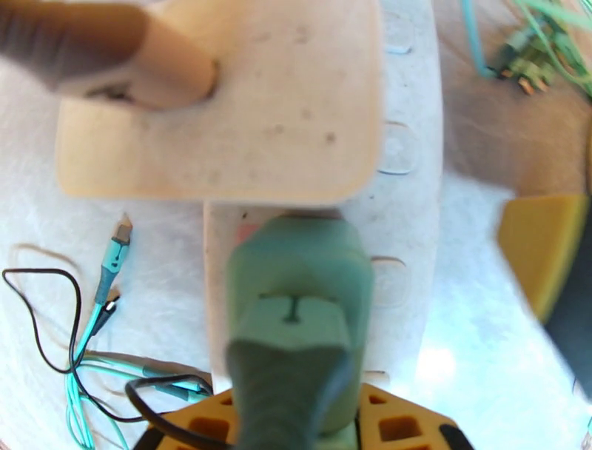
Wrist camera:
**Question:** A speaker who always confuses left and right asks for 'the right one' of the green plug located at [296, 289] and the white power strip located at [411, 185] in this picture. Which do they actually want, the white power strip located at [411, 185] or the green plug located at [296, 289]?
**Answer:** the green plug

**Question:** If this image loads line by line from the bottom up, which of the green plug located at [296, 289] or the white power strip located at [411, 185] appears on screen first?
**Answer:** the green plug

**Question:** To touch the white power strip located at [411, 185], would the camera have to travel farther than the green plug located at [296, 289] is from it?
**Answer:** yes

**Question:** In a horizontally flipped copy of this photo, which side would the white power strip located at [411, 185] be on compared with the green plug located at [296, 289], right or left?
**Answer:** left

